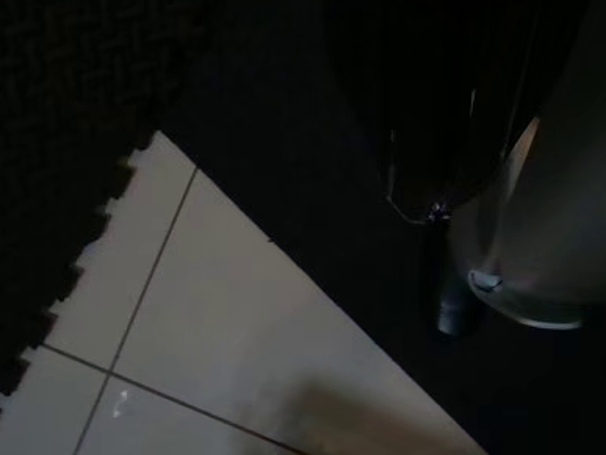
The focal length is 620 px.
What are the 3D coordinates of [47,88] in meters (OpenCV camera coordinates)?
(-0.203, -0.110, 0.536)

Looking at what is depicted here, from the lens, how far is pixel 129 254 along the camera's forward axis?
0.62m

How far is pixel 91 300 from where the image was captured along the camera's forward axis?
61.9 centimetres

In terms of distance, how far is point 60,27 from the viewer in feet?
1.73

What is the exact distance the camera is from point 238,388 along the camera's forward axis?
1.970 feet

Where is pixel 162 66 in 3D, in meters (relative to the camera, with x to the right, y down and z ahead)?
(-0.126, -0.146, 0.600)

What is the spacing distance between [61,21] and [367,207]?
11.75 inches

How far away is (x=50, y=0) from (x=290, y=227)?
267 millimetres

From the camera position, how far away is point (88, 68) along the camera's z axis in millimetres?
553

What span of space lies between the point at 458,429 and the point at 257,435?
0.20 meters

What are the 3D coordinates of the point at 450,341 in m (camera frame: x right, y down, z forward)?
(0.144, 0.111, 0.585)

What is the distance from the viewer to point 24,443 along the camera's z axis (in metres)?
0.61

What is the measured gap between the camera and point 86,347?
61.5cm

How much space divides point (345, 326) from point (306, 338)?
4.0 centimetres

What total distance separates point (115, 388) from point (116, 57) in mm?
306

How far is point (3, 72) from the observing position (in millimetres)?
510

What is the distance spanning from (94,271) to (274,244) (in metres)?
0.17

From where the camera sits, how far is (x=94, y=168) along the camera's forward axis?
59.2cm
